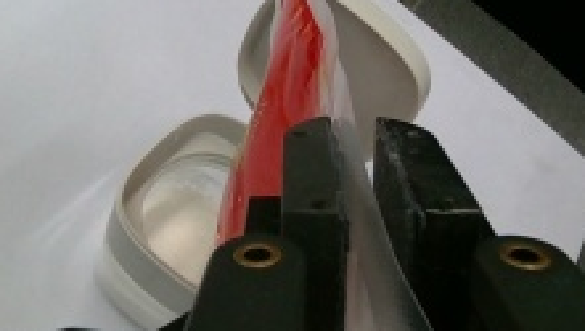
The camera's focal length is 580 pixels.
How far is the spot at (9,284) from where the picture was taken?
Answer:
28.8 cm
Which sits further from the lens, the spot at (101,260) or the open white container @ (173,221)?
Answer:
The spot at (101,260)
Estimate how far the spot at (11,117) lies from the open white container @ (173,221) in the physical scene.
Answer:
13.0 cm
